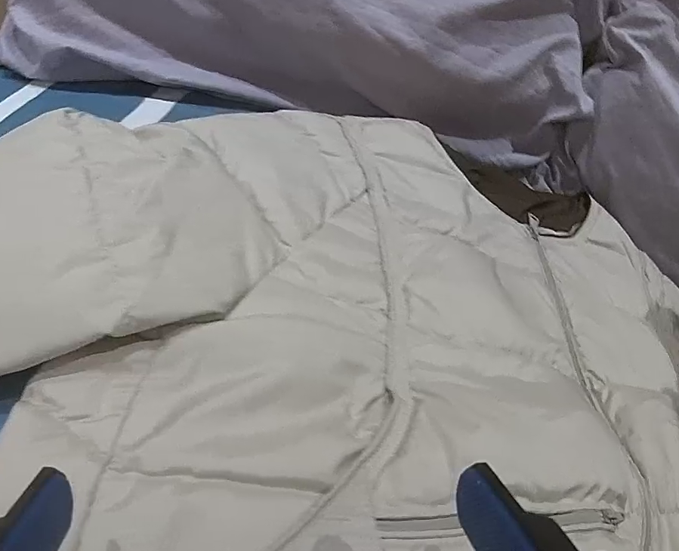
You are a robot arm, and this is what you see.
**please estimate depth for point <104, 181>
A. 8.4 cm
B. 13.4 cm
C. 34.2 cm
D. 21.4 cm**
D.

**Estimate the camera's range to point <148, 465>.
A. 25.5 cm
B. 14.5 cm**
B.

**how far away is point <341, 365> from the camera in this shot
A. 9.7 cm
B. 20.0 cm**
B.

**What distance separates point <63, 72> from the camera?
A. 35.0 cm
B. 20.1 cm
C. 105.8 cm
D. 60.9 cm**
A.

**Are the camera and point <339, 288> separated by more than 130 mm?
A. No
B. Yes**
B.

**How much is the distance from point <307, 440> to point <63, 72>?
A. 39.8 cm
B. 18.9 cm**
A.

